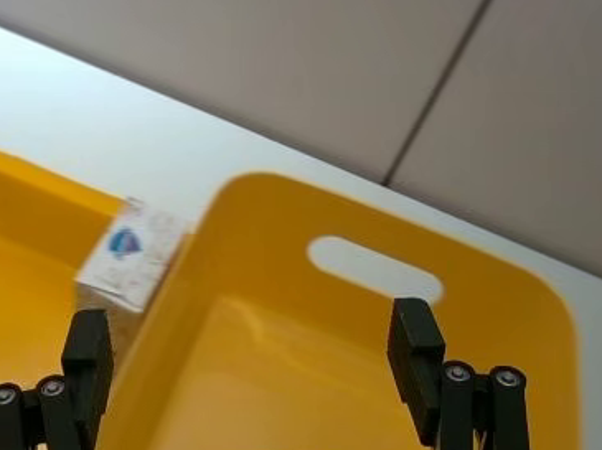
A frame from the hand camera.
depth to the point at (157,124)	51.3cm
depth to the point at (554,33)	40.7cm
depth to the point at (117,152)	48.4cm
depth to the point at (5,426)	13.9cm
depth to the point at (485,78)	44.4cm
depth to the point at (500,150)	48.1cm
